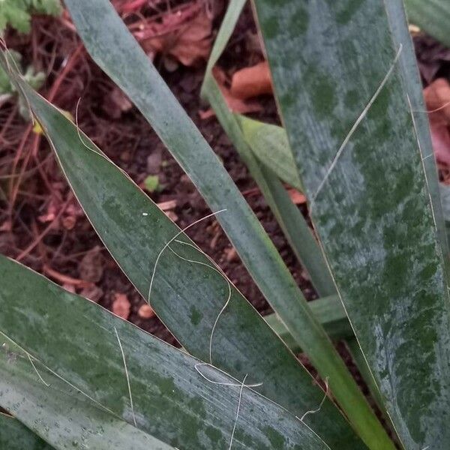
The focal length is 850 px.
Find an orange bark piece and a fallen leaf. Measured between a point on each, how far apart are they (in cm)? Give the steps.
Orange bark piece: pixel (251, 82), depth ~ 44.7 cm
Fallen leaf: pixel (230, 98), depth ~ 46.0 cm
Difference across the image ~ 1.3 cm
Depth difference = 46.0 - 44.7 = 1.3 cm
Distance = sqrt(difference across the image**2 + depth difference**2) = sqrt(1.3**2 + 1.3**2) = 1.8 cm
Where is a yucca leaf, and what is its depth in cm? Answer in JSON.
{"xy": [201, 171], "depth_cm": 29.5}
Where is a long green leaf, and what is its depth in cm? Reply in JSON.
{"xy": [274, 199], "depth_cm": 34.6}
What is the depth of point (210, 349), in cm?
27.5
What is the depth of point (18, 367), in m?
0.27
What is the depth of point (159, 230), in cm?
27.2
